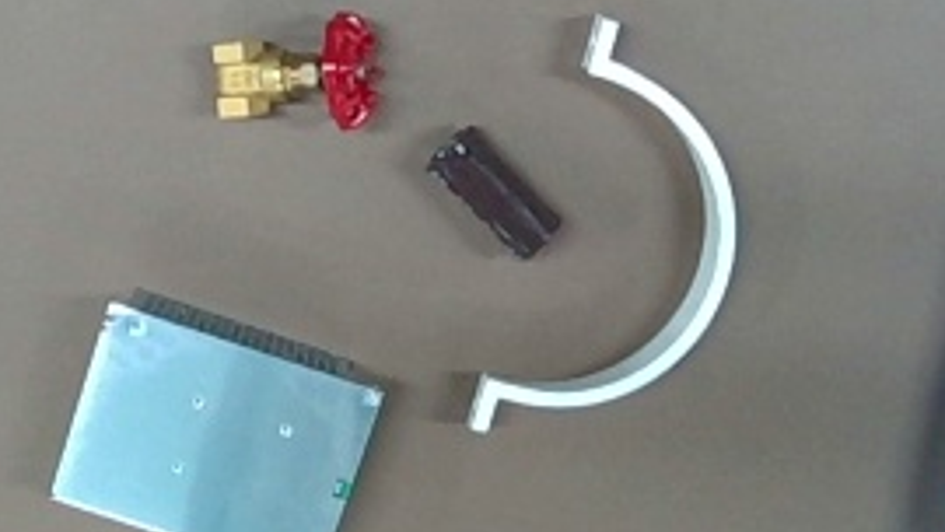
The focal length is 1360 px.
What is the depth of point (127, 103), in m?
0.636
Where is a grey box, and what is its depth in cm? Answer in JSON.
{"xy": [218, 435], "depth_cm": 61.8}
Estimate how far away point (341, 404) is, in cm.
61.3
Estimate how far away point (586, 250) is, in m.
0.639
